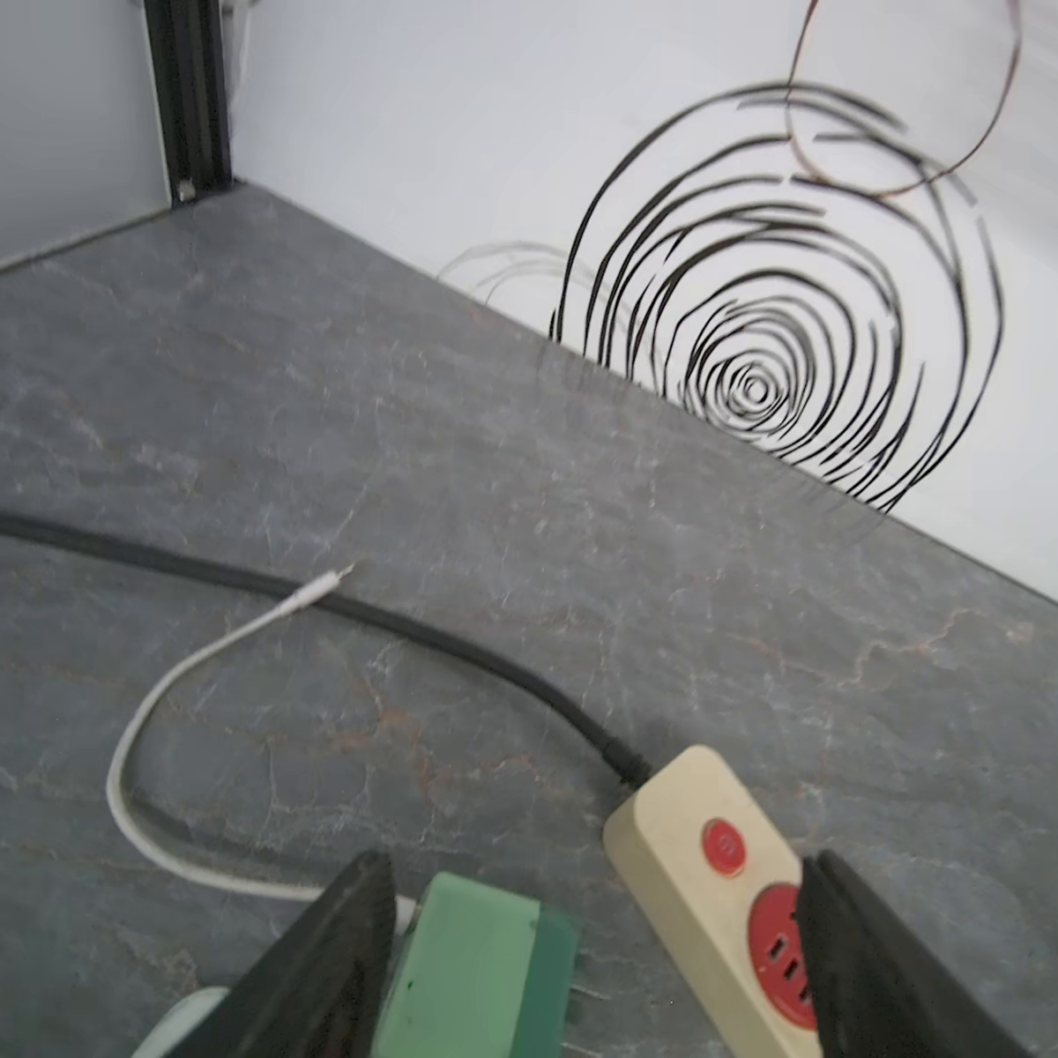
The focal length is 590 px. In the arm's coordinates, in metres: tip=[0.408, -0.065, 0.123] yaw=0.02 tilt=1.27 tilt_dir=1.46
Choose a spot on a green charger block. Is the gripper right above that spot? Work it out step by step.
Green charger block: pixel (479, 994)
Where the gripper would land: (470, 983)
Offset right in the image: about 0.003 m
Offset up in the image: about -0.001 m
Image right, in the arm's axes = (cos(yaw), sin(yaw)) = (cos(0.02), sin(0.02)) = (1.000, 0.020)
Image up, in the arm's axes = (-sin(yaw), cos(yaw)) = (-0.020, 1.000)
Move = offset right * image right + offset up * image up = 0.003 * (1.000, 0.020) + (-0.001) * (-0.020, 1.000) = (0.003, -0.001) m
Goal = tip + move = (0.408, -0.065) + (0.003, -0.001) = (0.411, -0.066) m
Distance to move = sqrt(0.003^2 + (-0.001)^2) = 0.003 m
Lined up (within 0.02 m)? 0.003 < 0.02, so yes
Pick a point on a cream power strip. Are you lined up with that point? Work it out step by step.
Cream power strip: pixel (703, 857)
Where the gripper would land: (470, 983)
Offset right in the image: about 0.072 m
Offset up in the image: about 0.037 m
Image right, in the arm's axes = (cos(yaw), sin(yaw)) = (cos(0.02), sin(0.02)) = (1.000, 0.020)
Image up, in the arm's axes = (-sin(yaw), cos(yaw)) = (-0.020, 1.000)
Move = offset right * image right + offset up * image up = 0.072 * (1.000, 0.020) + 0.037 * (-0.020, 1.000) = (0.071, 0.038) m
Goal = tip + move = (0.408, -0.065) + (0.071, 0.038) = (0.479, -0.027) m
Distance to move = sqrt(0.071^2 + 0.038^2) = 0.081 m
Lined up (within 0.02 m)? 0.081 >= 0.02, so no
